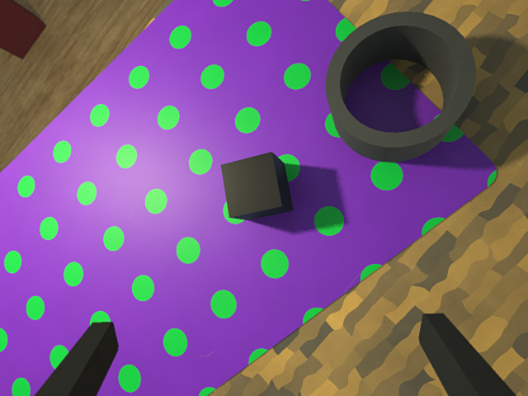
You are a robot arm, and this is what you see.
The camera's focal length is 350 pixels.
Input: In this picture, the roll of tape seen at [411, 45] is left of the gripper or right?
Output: Right
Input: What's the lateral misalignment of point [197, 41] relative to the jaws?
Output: Left 6.4 centimeters
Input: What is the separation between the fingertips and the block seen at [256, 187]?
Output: 15.1 centimeters
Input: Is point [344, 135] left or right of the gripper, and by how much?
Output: Right 6.1 centimeters
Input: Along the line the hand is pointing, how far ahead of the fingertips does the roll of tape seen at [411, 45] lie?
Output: 18.8 centimeters
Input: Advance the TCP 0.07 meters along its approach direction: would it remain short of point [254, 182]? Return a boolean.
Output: True
